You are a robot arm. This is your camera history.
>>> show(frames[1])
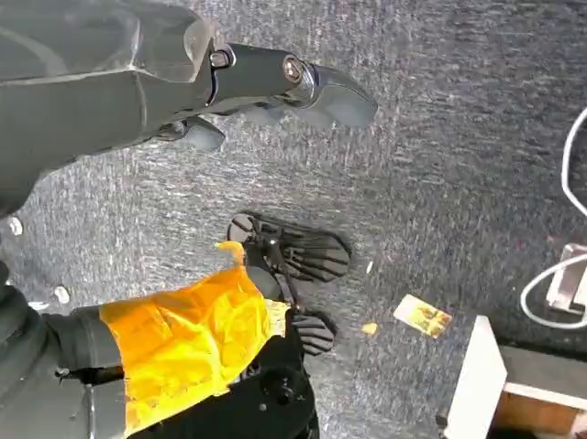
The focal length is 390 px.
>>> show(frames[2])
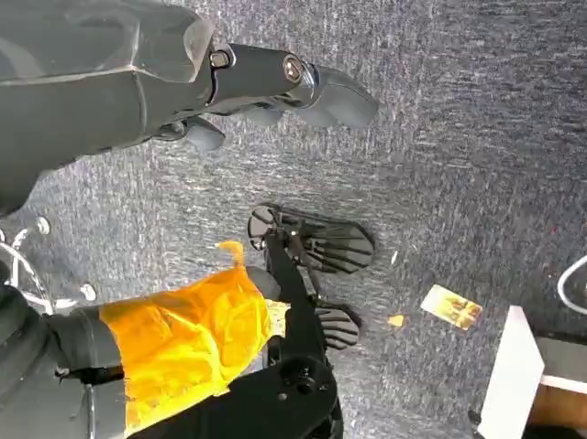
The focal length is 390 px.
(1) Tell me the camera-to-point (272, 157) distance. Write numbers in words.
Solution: Seventy centimetres.
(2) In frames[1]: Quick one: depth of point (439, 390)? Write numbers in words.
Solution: Seventy-four centimetres.
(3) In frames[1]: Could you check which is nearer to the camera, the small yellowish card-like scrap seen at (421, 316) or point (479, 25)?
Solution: Point (479, 25).
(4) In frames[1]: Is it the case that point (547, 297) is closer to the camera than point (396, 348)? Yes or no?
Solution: Yes.
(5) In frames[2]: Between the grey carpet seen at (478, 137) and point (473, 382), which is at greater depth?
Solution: Point (473, 382).
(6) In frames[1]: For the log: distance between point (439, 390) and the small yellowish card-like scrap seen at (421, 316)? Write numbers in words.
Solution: Sixteen centimetres.
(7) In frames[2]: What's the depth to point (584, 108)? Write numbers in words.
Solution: Fifty-three centimetres.
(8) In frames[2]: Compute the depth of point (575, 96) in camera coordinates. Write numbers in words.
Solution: Fifty-three centimetres.
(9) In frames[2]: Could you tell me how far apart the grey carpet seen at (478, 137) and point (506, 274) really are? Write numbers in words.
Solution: Twenty-two centimetres.
